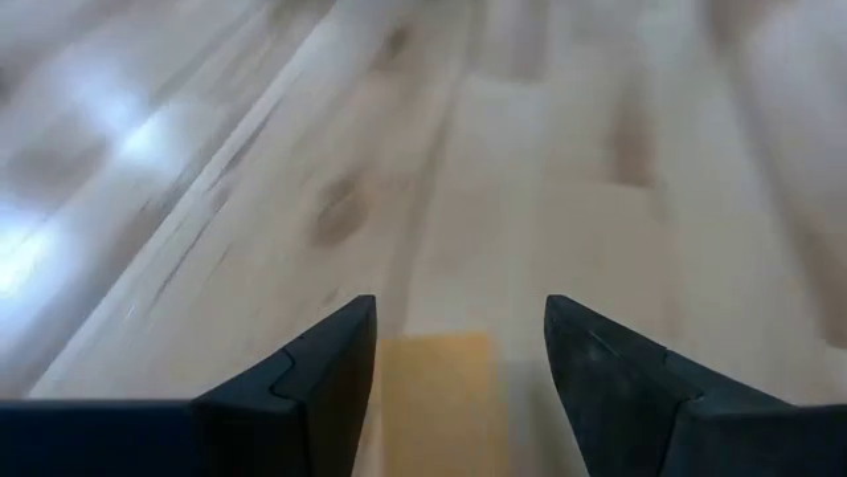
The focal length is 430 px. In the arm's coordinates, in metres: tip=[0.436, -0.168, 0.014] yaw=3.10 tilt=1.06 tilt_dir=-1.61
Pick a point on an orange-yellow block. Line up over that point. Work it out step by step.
Orange-yellow block: pixel (437, 396)
Going straight down, the gripper lands at: (462, 349)
Error right in the picture ≈ -0.007 m
Error up in the picture ≈ -0.013 m
Picture right, in the arm's axes = (cos(yaw), sin(yaw)) = (cos(3.10), sin(3.10)) = (-0.999, 0.042)
Picture up, in the arm's axes = (-sin(yaw), cos(yaw)) = (-0.042, -0.999)
Move = error right × picture right + error up × picture up = -0.007 × (-0.999, 0.042) + (-0.013) × (-0.042, -0.999) = (0.008, 0.013) m
Target = tip + move = (0.436, -0.168) + (0.008, 0.013) = (0.444, -0.155) m
Distance to move = √(0.008² + 0.013²) = 0.015 m
Lined up to begin with (within 0.02 m)? 0.015 < 0.02, so yes
